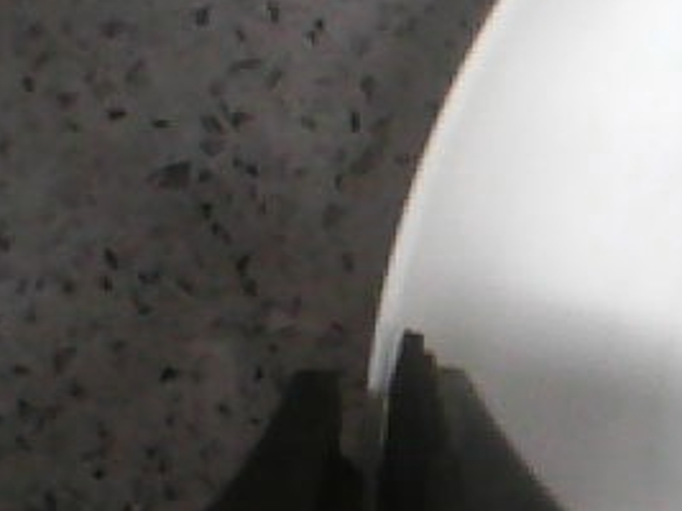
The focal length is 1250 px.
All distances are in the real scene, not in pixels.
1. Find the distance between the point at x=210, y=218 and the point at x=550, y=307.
1.6 inches
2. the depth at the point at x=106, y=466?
5.3 inches
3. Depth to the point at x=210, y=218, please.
5.4 inches
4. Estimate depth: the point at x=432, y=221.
5.5 inches
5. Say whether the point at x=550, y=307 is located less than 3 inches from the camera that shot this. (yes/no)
no
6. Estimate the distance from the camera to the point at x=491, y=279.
5.6 inches
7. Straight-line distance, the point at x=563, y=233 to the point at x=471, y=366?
0.8 inches
